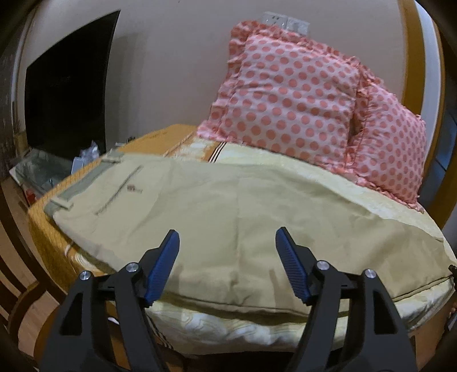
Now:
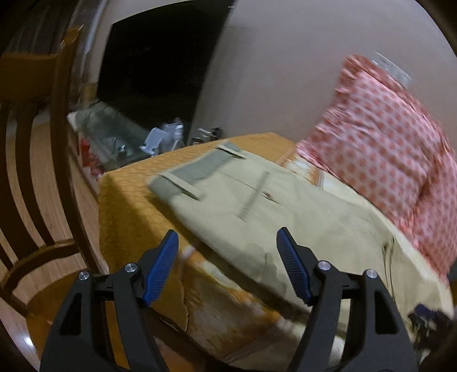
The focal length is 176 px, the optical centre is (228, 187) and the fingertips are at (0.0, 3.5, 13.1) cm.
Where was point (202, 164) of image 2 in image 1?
[83, 180]
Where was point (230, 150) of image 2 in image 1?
[110, 159]
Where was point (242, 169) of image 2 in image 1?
[115, 172]
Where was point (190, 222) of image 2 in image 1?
[62, 227]
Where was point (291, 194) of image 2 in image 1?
[161, 178]
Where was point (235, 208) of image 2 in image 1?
[95, 207]
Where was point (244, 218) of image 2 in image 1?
[99, 213]
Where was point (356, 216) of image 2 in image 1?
[250, 176]
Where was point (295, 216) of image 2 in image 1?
[156, 198]
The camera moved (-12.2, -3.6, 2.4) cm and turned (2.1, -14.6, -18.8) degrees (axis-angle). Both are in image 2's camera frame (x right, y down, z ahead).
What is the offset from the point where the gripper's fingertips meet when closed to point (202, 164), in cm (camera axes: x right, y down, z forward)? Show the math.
In image 1: (83, 180)
Lens distortion: too large to triangulate
Depth by eye ≈ 24.0 cm
Right of the camera = (x - centre x) · depth / focal length = (202 - 228) · 24.0 / 176 = -3.5 cm
Down from the camera = (y - centre y) · depth / focal length = (164 - 187) · 24.0 / 176 = -3.1 cm
From the fingertips = (right, down, depth) - fingertips = (-3.5, -3.1, 24.0) - (0.0, 3.5, 13.1) = (-3.5, -6.6, 10.9) cm
If I closed now, would that point be between the fingertips? no
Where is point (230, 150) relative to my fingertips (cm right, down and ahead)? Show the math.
In image 1: (110, 159)
Lens distortion: too large to triangulate
Depth by eye ≈ 30.1 cm
Right of the camera = (x - centre x) · depth / focal length = (230 - 228) · 30.1 / 176 = 0.3 cm
Down from the camera = (y - centre y) · depth / focal length = (150 - 187) · 30.1 / 176 = -6.3 cm
From the fingertips = (right, down, depth) - fingertips = (0.3, -6.3, 30.1) - (0.0, 3.5, 13.1) = (0.3, -9.8, 17.0) cm
If I closed now, would that point be between the fingertips? no
